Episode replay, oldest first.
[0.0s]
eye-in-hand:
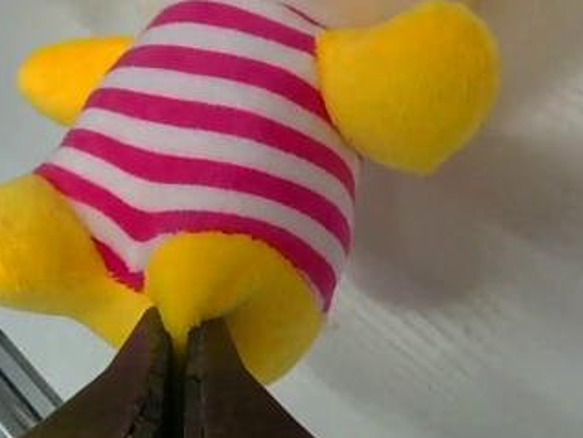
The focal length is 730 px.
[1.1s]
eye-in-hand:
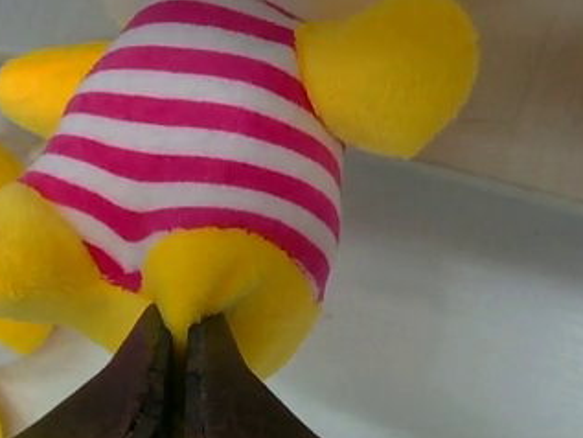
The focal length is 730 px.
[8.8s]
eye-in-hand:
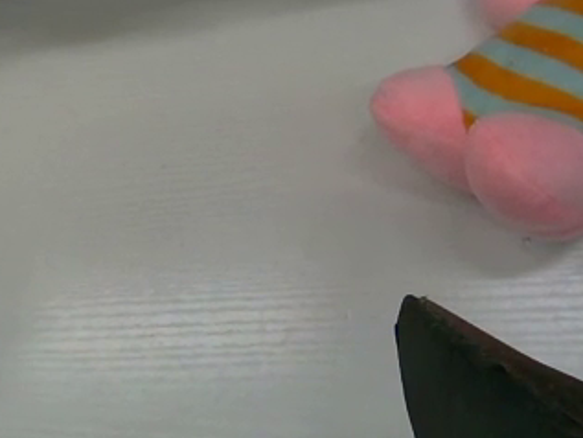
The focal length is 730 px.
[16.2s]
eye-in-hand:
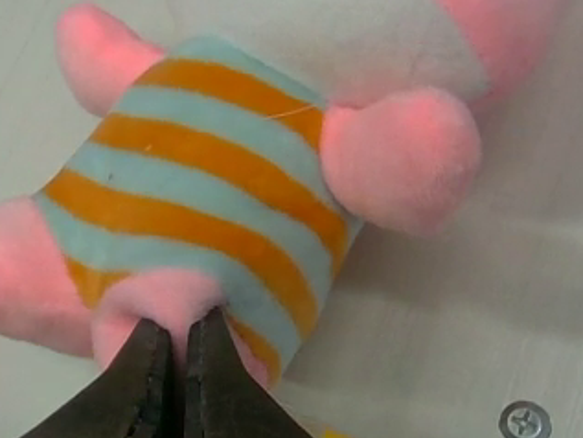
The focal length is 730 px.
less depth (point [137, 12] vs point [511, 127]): point [511, 127]
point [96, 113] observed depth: 20.8 centimetres
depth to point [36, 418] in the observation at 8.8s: 33.0 centimetres
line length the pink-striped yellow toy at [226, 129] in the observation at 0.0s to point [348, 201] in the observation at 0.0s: 3.4 centimetres
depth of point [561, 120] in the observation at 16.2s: 21.6 centimetres
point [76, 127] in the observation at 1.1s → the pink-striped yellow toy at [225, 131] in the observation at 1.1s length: 3.6 centimetres
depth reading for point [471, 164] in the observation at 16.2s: 15.4 centimetres
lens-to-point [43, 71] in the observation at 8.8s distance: 37.5 centimetres
